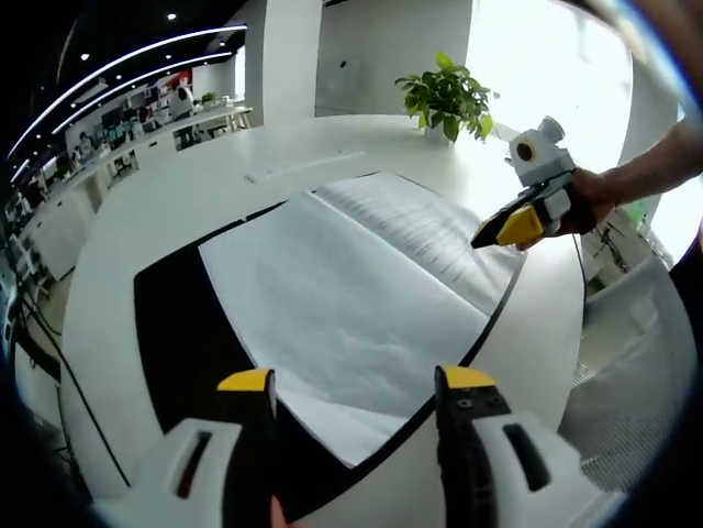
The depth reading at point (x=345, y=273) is 233 mm.
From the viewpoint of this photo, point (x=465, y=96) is 573 mm away.
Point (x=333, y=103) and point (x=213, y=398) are 3668 mm apart.
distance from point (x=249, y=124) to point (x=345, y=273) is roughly 3112 mm
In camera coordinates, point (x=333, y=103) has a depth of 2821 mm.
